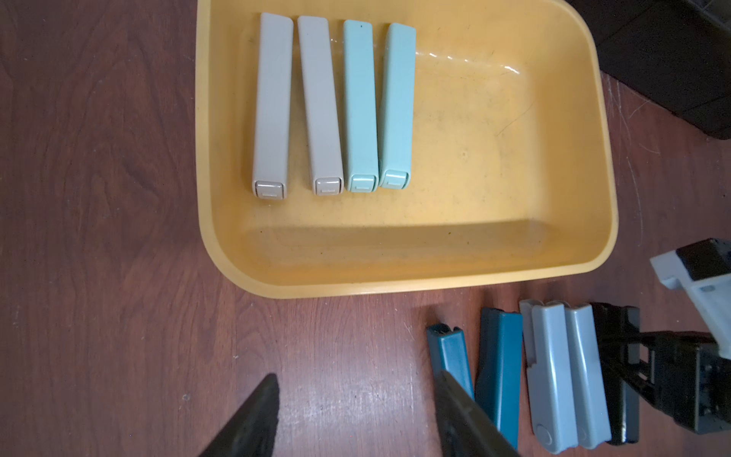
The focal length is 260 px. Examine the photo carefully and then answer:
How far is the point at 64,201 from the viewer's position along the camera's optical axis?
20.0cm

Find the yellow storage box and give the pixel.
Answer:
(395, 279)

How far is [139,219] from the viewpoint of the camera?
0.690ft

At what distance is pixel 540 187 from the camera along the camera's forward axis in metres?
0.30

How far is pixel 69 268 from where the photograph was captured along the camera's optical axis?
19.7cm

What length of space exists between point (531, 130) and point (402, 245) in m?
0.21

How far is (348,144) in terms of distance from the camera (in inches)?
8.70

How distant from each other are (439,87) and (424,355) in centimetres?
26.8

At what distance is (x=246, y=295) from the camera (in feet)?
0.73

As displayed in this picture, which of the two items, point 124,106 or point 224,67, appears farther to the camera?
point 124,106

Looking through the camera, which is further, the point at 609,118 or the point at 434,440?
the point at 609,118

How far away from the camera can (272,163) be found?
0.20m

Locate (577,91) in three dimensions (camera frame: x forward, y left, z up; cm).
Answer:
(26.0, -22.1, 13.3)

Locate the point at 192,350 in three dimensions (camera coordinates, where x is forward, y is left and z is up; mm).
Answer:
(210, 139, -92)

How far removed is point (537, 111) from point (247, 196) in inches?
13.23

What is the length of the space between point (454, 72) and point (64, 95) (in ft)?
1.19

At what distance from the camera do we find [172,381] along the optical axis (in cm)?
20.5

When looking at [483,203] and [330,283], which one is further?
[483,203]
